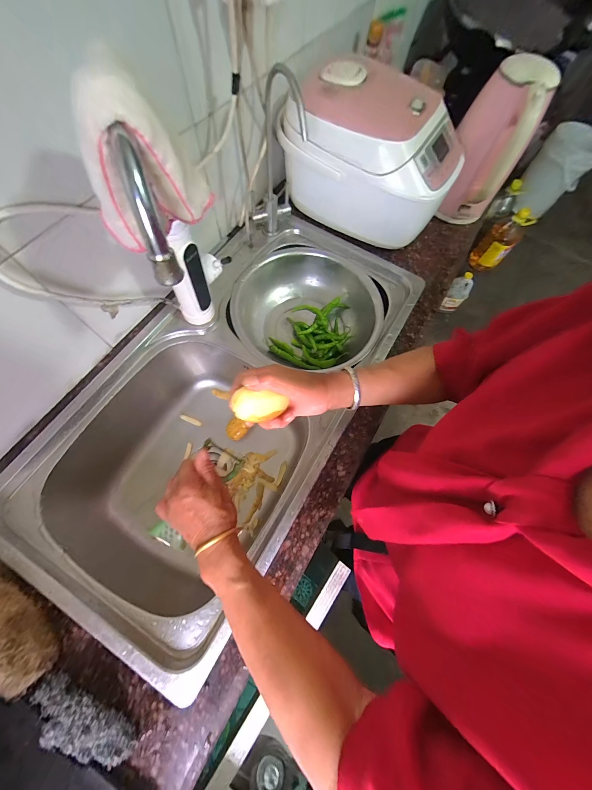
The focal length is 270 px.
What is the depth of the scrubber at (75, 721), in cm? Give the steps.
Endpoints: (30, 694), (124, 761)
Physical span ≈ 13.8 cm
Apparent span = √((124 - 30)² + (761 - 694)²) = 115 px
Distance = focal length · physical span / apparent span = 270 · 13.8 / 115 = 32.4 cm
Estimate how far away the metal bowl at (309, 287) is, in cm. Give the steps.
Endpoints: (228, 307), (384, 307)
Physical span ≈ 36.1 cm
Apparent span = 384 - 228 = 156 px
Distance = focal length · physical span / apparent span = 270 · 36.1 / 156 = 62.5 cm
